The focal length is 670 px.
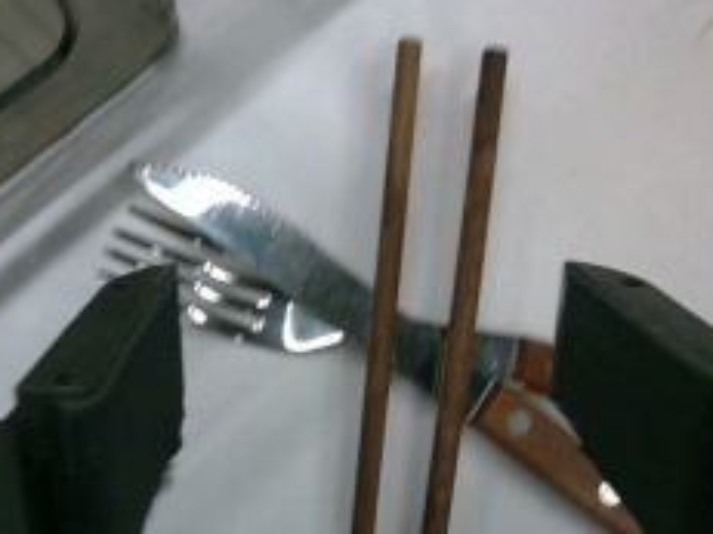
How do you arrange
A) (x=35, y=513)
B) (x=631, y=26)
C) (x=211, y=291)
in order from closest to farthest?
(x=35, y=513) < (x=211, y=291) < (x=631, y=26)

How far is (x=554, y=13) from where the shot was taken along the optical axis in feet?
0.699

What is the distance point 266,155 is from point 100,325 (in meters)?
0.113

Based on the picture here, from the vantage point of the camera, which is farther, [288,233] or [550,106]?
[550,106]

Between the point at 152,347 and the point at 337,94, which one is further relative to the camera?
the point at 337,94

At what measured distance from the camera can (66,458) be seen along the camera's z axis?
0.064m

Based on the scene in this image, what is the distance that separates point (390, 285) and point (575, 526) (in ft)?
0.252

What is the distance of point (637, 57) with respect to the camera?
0.700ft

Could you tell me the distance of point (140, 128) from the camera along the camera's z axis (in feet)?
0.598

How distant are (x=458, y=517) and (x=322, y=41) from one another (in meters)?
0.137

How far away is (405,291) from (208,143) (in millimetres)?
68

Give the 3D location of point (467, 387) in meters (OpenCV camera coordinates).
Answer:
(0.027, 0.030, 0.169)

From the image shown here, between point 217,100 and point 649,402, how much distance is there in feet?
0.475

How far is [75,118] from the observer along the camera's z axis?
17.3 cm

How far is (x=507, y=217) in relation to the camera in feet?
0.630

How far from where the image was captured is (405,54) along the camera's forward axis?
0.648 feet

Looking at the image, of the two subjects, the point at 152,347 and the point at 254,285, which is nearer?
the point at 152,347

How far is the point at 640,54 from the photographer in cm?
21.4

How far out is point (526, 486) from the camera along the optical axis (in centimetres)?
17.3

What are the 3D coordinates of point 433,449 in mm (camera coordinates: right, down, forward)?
(19, 45, 167)

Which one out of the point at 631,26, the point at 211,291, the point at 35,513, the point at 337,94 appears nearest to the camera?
the point at 35,513

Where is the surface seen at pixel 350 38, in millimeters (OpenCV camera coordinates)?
(-2, -68, 200)

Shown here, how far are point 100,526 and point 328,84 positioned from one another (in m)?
0.151
